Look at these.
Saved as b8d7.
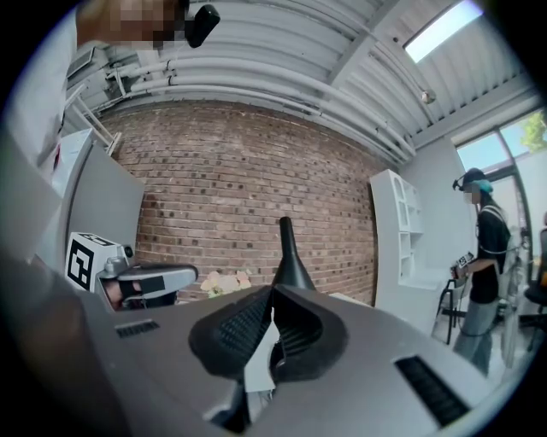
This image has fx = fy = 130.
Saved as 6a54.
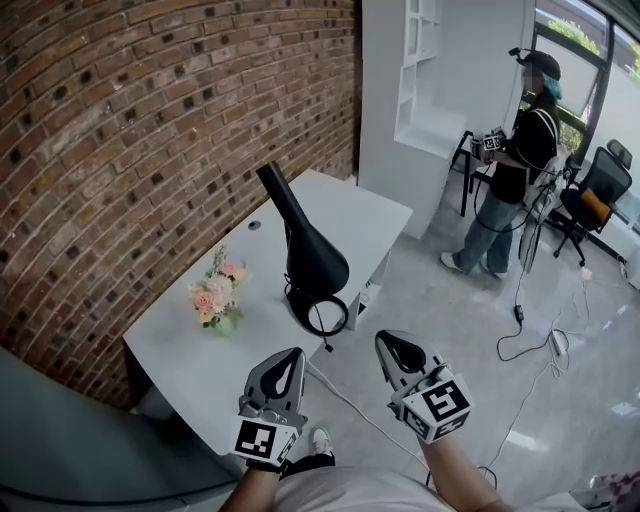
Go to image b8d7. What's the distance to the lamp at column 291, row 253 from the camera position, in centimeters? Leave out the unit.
36.9

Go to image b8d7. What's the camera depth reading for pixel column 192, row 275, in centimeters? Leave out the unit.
15.7

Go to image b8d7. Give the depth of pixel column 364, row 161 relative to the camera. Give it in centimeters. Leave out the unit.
145.5

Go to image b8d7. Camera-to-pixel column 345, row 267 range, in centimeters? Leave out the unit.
105.9

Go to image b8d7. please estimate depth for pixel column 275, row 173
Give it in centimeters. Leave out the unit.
100.9

